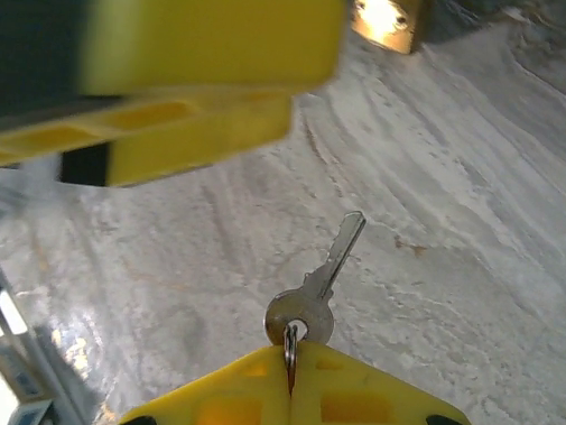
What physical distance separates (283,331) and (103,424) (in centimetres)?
16.6

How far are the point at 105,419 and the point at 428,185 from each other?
188 millimetres

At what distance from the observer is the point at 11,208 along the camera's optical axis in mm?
284

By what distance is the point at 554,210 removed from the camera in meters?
0.14

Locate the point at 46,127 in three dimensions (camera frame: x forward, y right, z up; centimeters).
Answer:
(4.3, -2.3, 0.8)

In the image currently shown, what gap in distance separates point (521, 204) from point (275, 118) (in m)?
0.09

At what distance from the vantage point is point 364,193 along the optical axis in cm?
17.0

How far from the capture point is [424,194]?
0.521 feet

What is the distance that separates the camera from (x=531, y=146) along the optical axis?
0.14m

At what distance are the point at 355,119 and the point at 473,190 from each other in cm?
5.4

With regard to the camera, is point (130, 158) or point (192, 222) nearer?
point (130, 158)

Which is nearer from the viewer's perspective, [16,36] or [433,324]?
[16,36]

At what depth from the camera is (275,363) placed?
0.08 metres

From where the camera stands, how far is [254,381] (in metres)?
0.07

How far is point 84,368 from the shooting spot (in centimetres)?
22.9

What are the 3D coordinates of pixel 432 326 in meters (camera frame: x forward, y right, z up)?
(0.150, 0.051, -0.039)

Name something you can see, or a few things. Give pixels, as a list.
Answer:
- key (318, 280)

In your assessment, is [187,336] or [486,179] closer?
[486,179]
